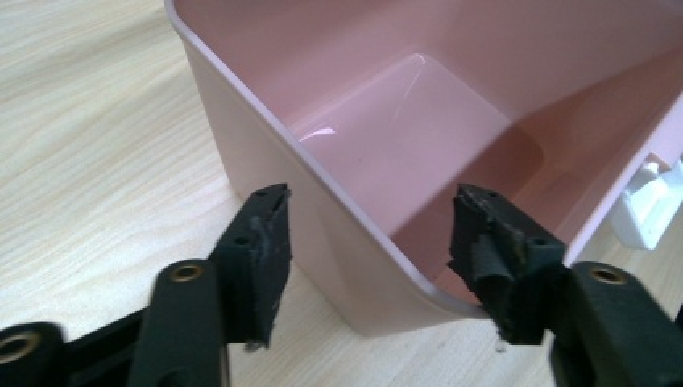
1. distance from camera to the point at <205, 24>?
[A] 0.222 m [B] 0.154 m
[B]
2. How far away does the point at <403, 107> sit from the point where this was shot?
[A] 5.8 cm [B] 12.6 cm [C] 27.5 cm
[C]
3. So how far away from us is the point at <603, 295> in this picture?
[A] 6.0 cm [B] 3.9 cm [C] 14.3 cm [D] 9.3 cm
[A]
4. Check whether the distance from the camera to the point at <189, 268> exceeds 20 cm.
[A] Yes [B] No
[B]
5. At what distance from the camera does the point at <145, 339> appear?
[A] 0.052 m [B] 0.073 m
[A]
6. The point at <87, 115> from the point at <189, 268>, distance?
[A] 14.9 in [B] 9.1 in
[B]
